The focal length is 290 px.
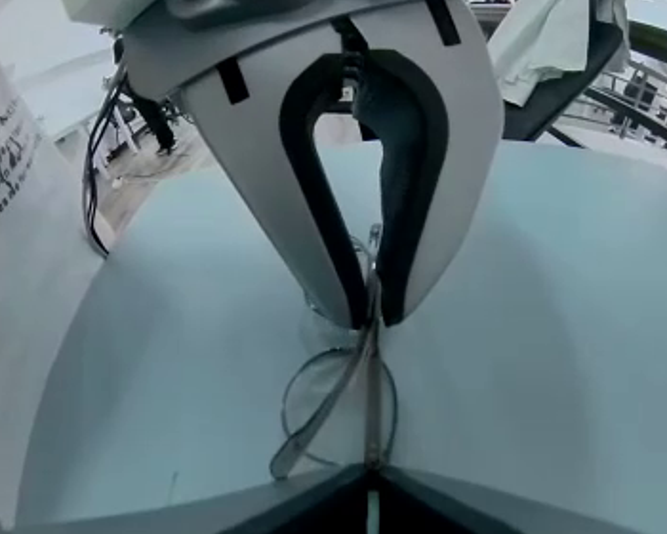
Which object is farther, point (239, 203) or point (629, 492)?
point (239, 203)

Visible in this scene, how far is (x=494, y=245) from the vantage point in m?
0.19

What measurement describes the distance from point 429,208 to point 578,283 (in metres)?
0.15

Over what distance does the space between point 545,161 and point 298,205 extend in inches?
13.97

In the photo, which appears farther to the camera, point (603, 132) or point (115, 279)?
point (603, 132)

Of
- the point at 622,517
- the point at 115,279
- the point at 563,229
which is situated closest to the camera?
the point at 622,517

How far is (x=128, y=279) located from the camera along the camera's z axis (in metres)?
0.23

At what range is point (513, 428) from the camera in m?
0.10

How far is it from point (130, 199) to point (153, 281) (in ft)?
8.93

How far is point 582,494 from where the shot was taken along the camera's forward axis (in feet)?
0.23

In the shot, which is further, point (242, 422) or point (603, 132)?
point (603, 132)

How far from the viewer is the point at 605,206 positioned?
0.22 m

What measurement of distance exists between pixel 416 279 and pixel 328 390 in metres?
0.07

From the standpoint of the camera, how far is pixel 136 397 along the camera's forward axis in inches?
5.69

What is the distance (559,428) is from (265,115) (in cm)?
17.5

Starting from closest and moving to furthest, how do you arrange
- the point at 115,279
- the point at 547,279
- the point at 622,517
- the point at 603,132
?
the point at 622,517 < the point at 547,279 < the point at 115,279 < the point at 603,132

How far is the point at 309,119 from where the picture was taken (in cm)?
9.4

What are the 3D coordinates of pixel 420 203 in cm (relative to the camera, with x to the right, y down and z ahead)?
(2.8, -2.2, 9.4)

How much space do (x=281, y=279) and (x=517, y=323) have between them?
0.15 m

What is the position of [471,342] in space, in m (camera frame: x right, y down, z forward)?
(0.074, 0.039, 0.138)

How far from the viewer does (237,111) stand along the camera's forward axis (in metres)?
0.09

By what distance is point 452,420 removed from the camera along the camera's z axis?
0.11 meters

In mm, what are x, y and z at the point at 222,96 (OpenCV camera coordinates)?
(-35, -53, 84)
